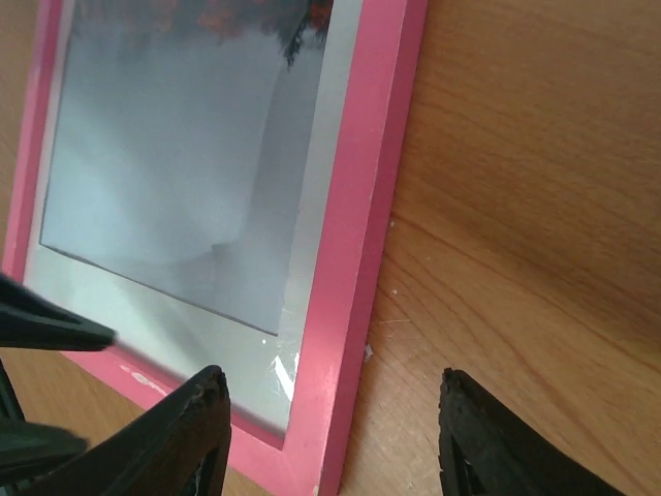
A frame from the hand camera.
Depth of the surface at (344, 29) from the viewer? Report lengths in cm.
18.5
Need to know if the surface at (55, 188) is further from the camera than the surface at (336, 239).
yes
Is the surface at (511, 478) or the surface at (305, 207) the nearer one?
surface at (511, 478)
Need depth of the surface at (502, 310) from the camera. Report lengths in cm.
14.7
